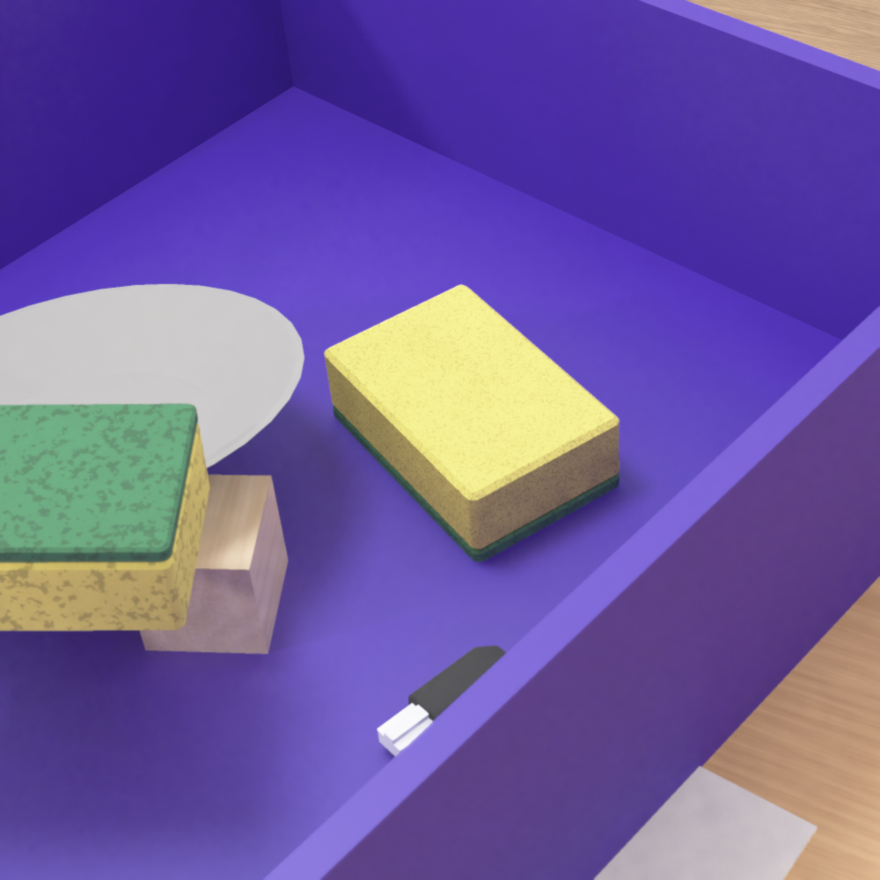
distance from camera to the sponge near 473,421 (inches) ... 24.6
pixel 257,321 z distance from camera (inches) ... 25.5
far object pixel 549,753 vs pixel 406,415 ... pixel 406,415
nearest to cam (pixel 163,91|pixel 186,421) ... pixel 186,421
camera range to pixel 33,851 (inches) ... 21.6
